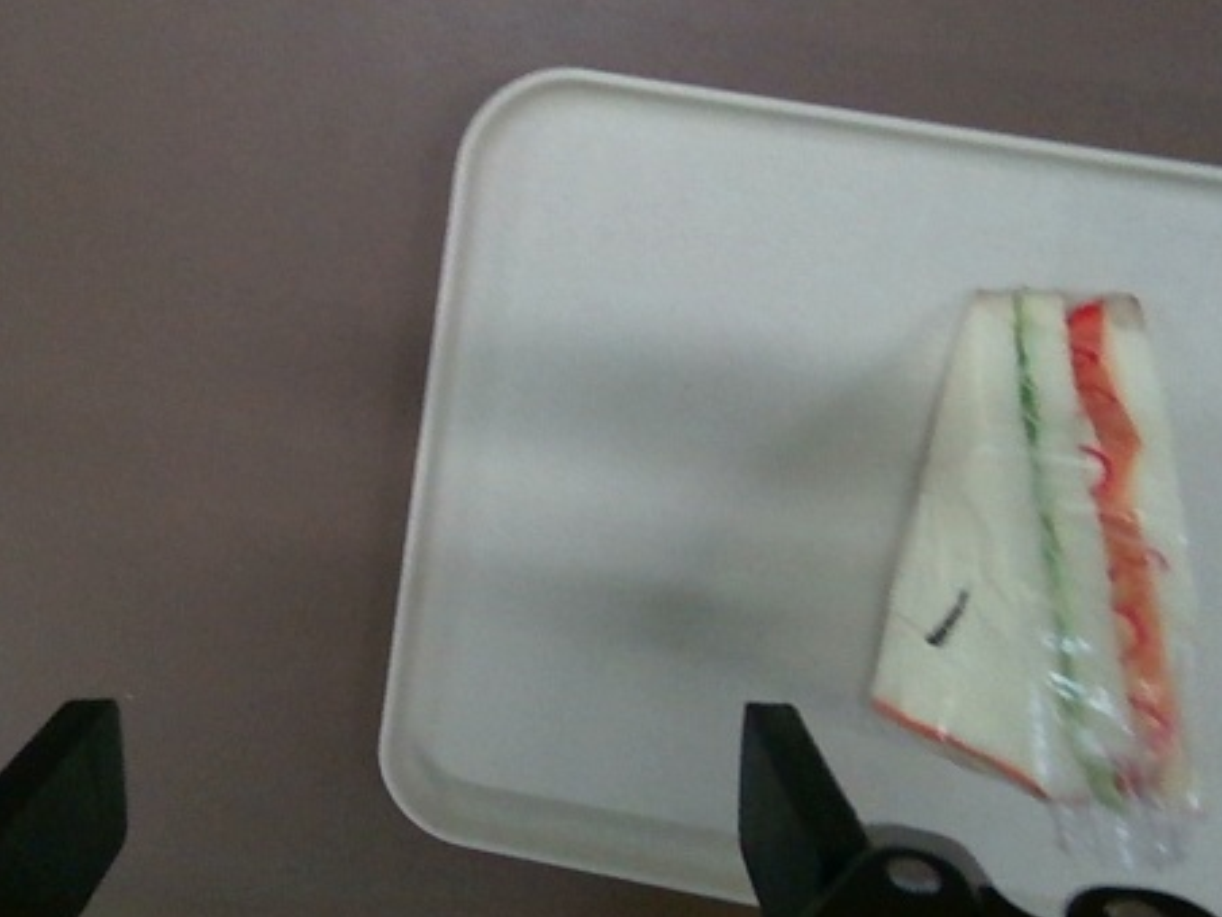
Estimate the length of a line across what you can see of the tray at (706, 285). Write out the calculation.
Physical span ≈ 22.9 cm
Edges: (880, 819), (986, 132)
Span in the image = √((986 - 880)² + (819 - 132)²) = 695 px
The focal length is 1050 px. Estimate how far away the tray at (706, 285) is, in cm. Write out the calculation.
Distance = focal length · physical span / span in the image = 1050 · 22.9 / 695 = 34.6 cm
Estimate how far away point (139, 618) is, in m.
0.38
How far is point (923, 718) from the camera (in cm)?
31.4
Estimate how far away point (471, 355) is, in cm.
33.9
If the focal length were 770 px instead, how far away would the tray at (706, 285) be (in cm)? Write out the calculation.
Distance = focal length · physical span / span in the image = 770 · 22.9 / 695 = 25.4 cm
